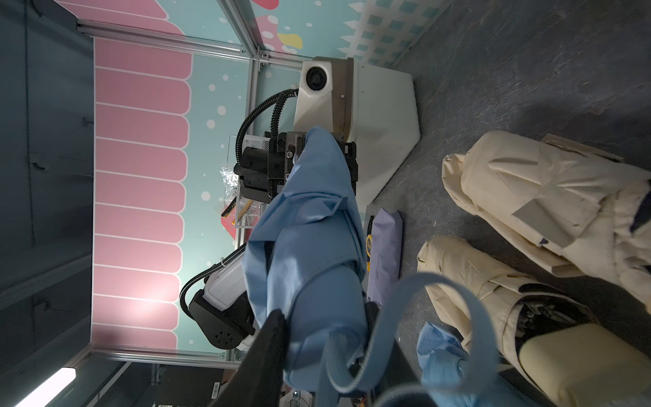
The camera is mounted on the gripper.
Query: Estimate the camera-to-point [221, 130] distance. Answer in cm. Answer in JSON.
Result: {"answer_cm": 77.8}
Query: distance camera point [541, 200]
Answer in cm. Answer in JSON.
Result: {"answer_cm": 15.6}
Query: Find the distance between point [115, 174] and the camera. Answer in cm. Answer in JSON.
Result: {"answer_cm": 78.3}
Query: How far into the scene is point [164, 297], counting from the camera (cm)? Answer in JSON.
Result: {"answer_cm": 84.1}
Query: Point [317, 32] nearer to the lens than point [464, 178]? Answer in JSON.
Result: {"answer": false}
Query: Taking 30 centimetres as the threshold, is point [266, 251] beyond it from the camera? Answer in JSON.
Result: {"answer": false}
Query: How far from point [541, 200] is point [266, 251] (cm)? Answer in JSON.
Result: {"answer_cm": 18.6}
